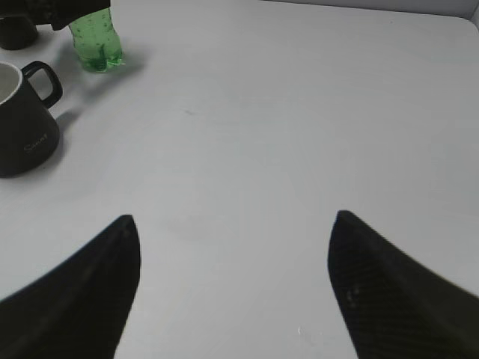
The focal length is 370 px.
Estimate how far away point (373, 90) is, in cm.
48.6
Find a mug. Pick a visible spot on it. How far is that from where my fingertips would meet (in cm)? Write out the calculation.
Where the fingertips would meet: pixel (237, 242), depth ≈ 12.1 cm
Mug: pixel (25, 126), depth ≈ 36.7 cm
Ahead = object depth - fingertip depth = 36.7 - 12.1 = 24.6 cm
Right of the fingertips ≈ -21.2 cm
Down from the fingertips ≈ -6.4 cm
Total distance = √(ahead² + right² + down²) = √(24.6² + (-21.2)² + (-6.4)²) = 33.1 cm
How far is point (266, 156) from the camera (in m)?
0.41
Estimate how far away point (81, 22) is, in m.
0.44
